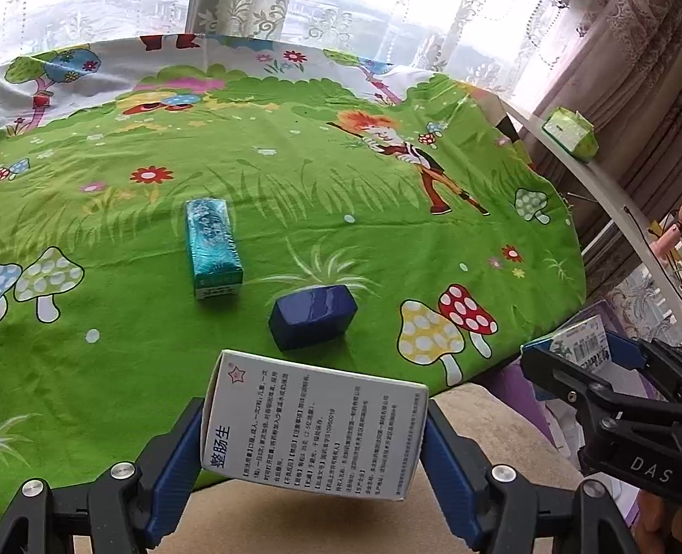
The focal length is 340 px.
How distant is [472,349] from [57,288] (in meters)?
0.313

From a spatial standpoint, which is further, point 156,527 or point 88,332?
point 88,332

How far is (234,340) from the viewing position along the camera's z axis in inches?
7.83

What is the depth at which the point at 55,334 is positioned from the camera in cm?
15.4

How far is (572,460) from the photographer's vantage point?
1.054ft

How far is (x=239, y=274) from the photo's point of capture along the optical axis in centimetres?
20.5

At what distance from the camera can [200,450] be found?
0.286 feet

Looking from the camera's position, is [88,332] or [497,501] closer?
[497,501]

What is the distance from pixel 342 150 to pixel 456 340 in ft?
0.862

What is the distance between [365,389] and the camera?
99 millimetres

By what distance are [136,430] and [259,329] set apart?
9.8cm

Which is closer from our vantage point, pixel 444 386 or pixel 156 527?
pixel 156 527

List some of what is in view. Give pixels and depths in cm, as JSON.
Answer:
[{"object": "teal box", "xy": [213, 245], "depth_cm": 20.5}, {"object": "dark blue box", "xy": [312, 317], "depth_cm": 19.5}, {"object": "white medicine box", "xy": [318, 428], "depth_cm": 9.1}]

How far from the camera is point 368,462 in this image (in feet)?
0.288

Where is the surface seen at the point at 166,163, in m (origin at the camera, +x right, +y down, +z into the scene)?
(-0.166, -0.115, 0.290)

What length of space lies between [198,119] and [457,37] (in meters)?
0.608

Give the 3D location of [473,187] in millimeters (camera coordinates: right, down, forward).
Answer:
(192, -132, 460)

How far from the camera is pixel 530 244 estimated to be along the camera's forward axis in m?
0.400
